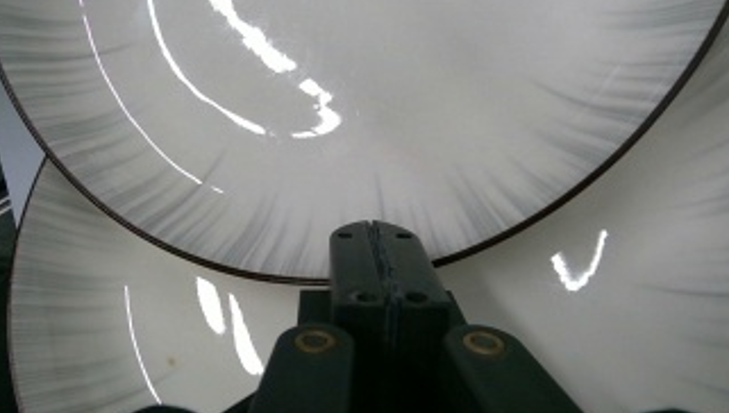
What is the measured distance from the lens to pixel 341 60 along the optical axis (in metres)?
0.174

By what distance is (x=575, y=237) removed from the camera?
148mm

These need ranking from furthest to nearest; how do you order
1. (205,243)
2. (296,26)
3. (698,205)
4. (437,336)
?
1. (296,26)
2. (205,243)
3. (698,205)
4. (437,336)

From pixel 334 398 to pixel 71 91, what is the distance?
0.518ft

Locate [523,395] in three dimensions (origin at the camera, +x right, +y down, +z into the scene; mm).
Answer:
(19, 23, 60)

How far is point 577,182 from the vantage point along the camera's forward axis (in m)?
0.127

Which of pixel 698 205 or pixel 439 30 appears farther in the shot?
pixel 439 30

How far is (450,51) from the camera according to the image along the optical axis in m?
0.167

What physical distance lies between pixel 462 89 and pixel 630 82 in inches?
2.07

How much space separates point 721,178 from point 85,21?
20.0 centimetres

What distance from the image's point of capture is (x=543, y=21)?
0.150m

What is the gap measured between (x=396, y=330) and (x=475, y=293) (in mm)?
77

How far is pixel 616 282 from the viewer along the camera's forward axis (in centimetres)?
13.8

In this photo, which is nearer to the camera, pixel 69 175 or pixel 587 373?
pixel 587 373

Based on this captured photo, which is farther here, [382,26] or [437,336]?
[382,26]

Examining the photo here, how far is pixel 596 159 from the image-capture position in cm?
12.5

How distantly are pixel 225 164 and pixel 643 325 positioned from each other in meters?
0.133

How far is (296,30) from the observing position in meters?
0.176

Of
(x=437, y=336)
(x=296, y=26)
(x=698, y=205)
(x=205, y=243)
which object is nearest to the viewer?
(x=437, y=336)

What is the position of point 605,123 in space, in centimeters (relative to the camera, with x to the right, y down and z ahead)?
(5.8, -2.0, 12.7)

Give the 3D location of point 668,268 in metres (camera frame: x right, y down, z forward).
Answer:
(0.076, 0.016, 0.131)

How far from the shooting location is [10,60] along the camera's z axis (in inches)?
6.07

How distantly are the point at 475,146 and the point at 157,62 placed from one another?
11.6 centimetres
